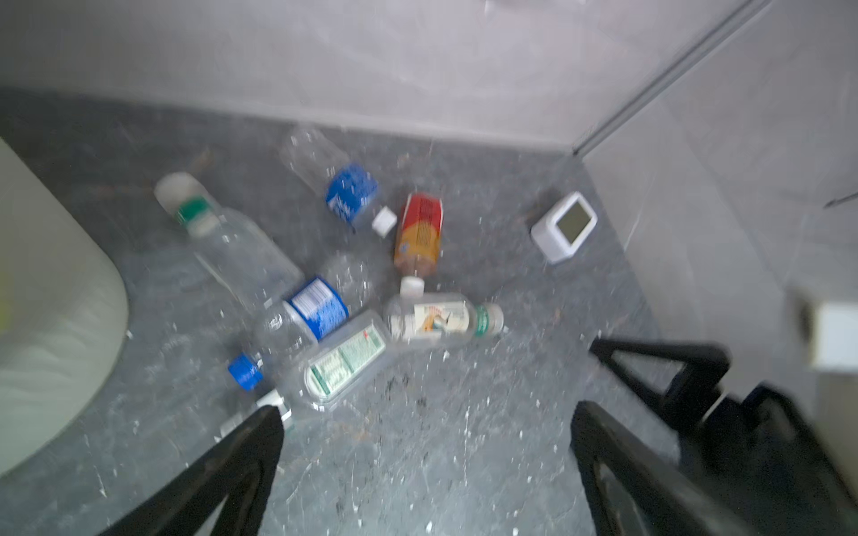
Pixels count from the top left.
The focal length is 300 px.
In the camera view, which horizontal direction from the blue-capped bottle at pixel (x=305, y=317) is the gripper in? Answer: Right
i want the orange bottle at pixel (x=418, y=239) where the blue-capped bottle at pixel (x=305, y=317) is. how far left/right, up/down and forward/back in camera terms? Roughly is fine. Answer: Left 11 cm / down 8 cm / back 9 cm
